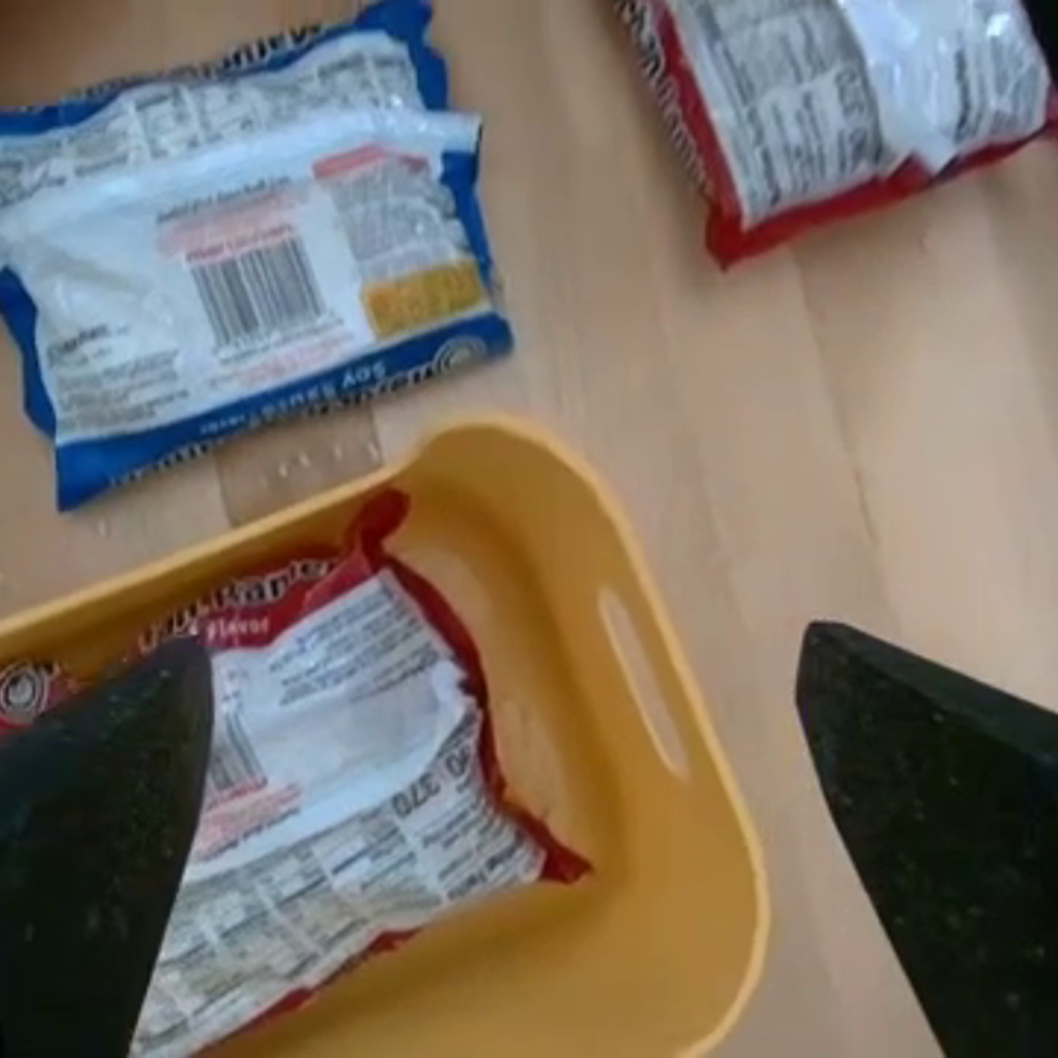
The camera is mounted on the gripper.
width (the blue packet at (242, 283)): 72 millimetres
max dimension of the blue packet at (242, 283): 135 millimetres
estimated 3D distance, the blue packet at (242, 283) to the yellow bin at (601, 968): 195 millimetres
